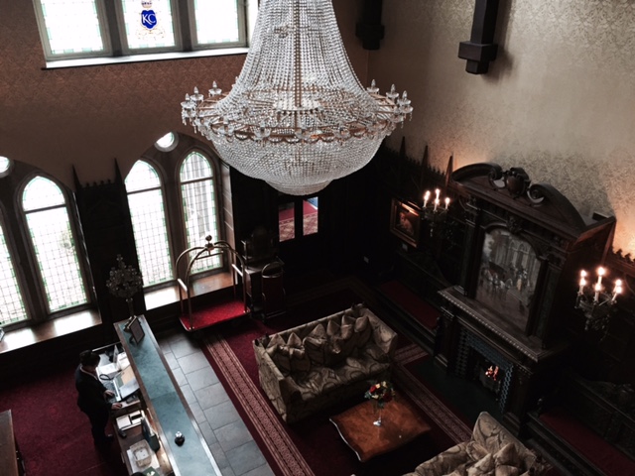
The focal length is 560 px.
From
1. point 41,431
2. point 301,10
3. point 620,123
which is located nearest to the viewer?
point 301,10

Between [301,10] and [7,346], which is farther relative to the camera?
[7,346]

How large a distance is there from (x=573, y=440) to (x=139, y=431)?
5.69 meters

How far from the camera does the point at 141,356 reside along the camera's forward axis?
7492 mm

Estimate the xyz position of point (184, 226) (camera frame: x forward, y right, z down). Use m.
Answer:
(10.26, -2.45, -0.21)

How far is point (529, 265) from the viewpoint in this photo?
24.5ft

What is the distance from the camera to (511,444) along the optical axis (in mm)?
6516

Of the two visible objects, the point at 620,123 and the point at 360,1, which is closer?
the point at 620,123

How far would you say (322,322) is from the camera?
29.6 ft

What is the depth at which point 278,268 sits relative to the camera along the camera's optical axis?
1027 cm

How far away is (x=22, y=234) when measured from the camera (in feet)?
28.9

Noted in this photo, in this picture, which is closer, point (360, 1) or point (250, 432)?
point (250, 432)

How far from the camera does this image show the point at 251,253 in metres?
10.3

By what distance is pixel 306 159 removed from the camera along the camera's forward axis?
4.52 meters

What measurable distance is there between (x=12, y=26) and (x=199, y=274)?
17.1 feet

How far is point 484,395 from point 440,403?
0.78m

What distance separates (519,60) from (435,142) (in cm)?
208

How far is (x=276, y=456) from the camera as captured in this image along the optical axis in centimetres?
768

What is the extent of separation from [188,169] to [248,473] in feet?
17.1

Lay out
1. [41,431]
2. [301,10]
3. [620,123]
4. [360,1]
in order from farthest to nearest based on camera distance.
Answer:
[360,1], [41,431], [620,123], [301,10]

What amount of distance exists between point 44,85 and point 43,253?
9.20 ft

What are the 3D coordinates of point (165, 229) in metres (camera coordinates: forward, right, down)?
(10.08, -2.75, -0.15)

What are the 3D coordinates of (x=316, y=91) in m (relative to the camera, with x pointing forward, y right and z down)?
(4.78, -0.01, -1.25)
